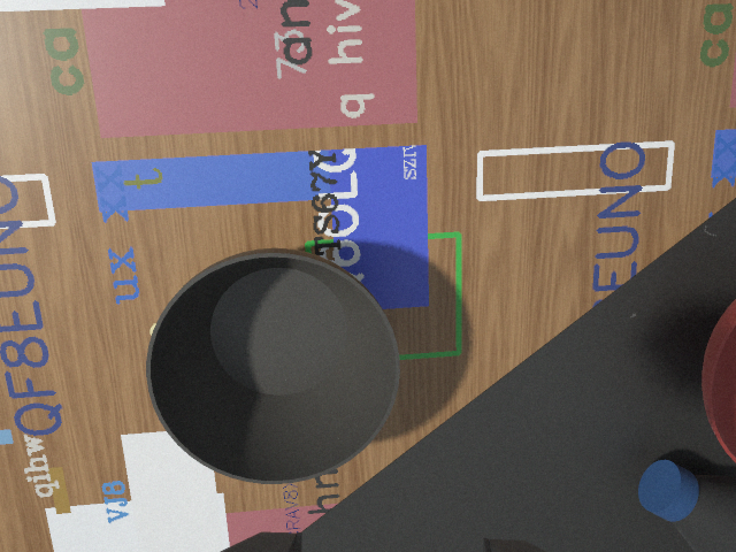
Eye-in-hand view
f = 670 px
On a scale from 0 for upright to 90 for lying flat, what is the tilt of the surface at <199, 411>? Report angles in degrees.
21 deg

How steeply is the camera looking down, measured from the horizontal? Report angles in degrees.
73 deg

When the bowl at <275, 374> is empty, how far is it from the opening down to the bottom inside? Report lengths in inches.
2.0 inches

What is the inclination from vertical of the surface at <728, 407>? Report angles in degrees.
41 deg

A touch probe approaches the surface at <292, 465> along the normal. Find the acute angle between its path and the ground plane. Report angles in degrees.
9 deg

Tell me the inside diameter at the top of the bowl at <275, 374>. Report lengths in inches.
4.2 inches

